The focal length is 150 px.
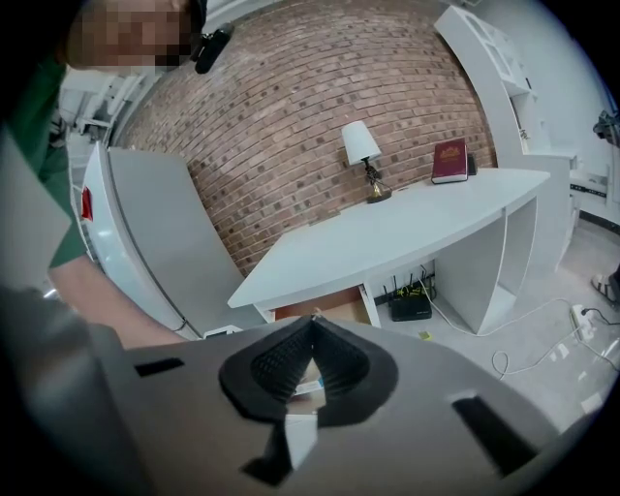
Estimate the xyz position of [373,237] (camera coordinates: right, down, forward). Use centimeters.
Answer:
(15.2, -1.3, 34.9)

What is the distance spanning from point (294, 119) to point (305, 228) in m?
0.607

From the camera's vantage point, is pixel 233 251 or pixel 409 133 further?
pixel 233 251

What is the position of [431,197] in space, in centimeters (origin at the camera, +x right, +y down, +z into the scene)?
(41.8, -16.2, 41.9)

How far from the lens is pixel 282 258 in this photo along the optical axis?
0.494 m

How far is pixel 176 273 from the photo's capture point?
48.6 centimetres

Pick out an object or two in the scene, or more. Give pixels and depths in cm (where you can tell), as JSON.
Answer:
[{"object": "white shade", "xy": [362, 145], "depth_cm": 54.9}, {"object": "red brick wall", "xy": [290, 116], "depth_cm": 65.0}, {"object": "dark red book", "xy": [451, 162]}]

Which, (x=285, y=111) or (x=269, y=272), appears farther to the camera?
(x=285, y=111)

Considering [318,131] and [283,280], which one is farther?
[318,131]

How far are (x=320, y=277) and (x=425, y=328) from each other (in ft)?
2.794

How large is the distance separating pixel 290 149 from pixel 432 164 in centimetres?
85.9

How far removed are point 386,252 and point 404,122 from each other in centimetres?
87.9

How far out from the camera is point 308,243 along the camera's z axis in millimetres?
523

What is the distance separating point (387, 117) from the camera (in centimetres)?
61.7

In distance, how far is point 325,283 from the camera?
0.899 ft

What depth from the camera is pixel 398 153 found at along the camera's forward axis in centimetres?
68.7

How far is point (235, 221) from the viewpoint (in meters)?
0.873

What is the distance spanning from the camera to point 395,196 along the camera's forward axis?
2.024ft
